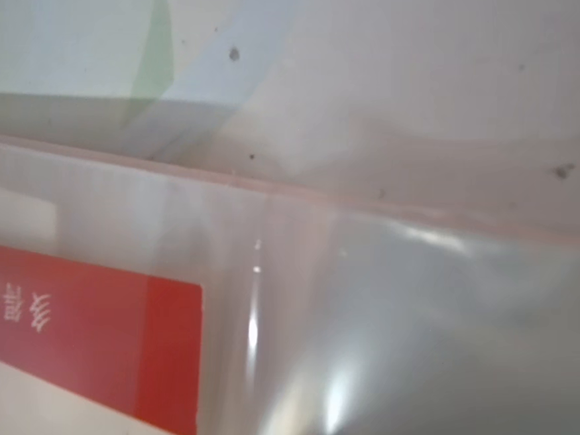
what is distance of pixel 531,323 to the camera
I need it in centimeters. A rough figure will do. 8 cm
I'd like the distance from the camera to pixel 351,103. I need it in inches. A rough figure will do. 4 in
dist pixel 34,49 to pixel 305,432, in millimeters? 133 mm
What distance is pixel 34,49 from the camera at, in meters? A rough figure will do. 0.14 m
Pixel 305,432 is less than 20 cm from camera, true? yes
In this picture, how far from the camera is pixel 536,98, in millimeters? 81 mm
